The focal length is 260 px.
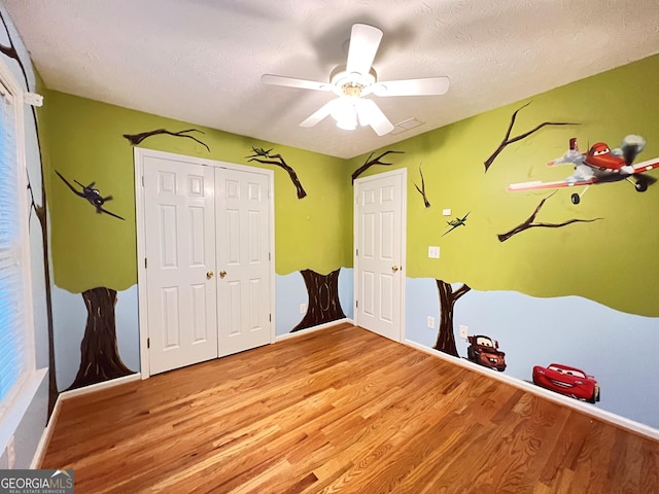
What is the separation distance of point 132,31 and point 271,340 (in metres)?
2.83

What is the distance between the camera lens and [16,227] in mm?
1344

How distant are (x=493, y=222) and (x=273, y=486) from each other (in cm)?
248

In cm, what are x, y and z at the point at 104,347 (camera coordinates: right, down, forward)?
(-189, 84, 215)

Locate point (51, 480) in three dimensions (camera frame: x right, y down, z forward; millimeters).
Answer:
(-1298, 1091, 1195)

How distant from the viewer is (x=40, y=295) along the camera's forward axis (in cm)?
162

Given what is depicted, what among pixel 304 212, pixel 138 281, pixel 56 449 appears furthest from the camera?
pixel 304 212

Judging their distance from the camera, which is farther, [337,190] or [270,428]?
[337,190]

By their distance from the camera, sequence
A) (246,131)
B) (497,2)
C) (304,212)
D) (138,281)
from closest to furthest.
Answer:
1. (497,2)
2. (138,281)
3. (246,131)
4. (304,212)

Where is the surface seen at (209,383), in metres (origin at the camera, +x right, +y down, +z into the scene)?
(-1.05, 1.19, 2.24)

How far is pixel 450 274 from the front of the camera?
2611 mm

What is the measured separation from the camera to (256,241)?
293 cm

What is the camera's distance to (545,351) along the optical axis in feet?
6.65

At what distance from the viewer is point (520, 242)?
84.3 inches

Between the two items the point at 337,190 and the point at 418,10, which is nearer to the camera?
the point at 418,10

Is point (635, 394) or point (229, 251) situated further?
point (229, 251)

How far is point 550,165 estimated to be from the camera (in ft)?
6.53

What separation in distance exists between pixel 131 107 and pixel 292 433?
9.41ft

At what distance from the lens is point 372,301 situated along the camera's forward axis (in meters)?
3.41

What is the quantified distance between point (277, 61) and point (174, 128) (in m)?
1.39

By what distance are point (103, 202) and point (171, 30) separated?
4.94 ft

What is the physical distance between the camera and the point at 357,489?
1.29 m

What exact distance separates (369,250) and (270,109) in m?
2.02
